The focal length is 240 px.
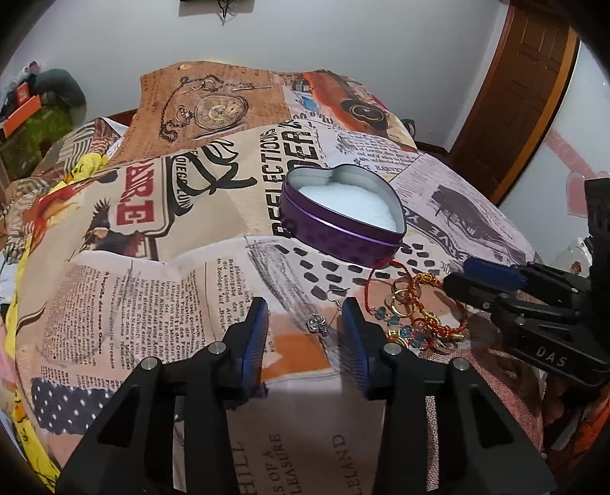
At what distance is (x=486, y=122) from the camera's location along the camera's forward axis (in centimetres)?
134.2

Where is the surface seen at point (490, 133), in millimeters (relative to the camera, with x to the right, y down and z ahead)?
(1562, -952, 1340)

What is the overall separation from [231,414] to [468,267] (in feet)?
0.642

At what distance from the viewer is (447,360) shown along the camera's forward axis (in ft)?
0.354

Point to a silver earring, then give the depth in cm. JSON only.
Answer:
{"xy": [316, 323], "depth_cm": 13.0}

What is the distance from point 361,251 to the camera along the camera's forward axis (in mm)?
163

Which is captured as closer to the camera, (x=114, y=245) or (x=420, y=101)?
(x=114, y=245)

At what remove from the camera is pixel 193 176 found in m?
0.237

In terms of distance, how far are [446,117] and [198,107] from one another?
83.96 inches

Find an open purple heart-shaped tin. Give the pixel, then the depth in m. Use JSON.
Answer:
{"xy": [335, 232], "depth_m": 0.158}

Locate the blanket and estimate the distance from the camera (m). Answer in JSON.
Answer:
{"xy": [190, 228], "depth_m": 0.179}

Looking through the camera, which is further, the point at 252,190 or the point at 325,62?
the point at 325,62

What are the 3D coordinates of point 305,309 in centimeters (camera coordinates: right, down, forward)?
(0.0, 3.8, 13.5)

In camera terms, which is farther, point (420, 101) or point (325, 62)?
point (420, 101)

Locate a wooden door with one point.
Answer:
(526,95)

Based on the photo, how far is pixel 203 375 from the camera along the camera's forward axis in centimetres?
6.1

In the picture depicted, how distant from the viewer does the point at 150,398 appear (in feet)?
0.153

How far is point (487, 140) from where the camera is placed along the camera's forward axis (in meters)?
1.388

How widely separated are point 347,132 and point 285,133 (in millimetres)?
111

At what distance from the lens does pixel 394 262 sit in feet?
0.585

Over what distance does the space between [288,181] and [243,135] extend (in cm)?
21.6
